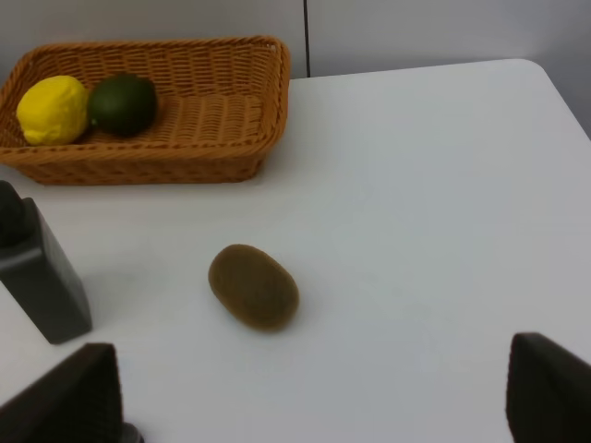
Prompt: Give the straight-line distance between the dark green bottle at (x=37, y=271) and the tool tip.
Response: 31.6 cm

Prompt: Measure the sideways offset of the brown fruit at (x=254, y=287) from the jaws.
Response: left 3.3 cm

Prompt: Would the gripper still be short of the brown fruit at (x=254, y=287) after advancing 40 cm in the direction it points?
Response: no

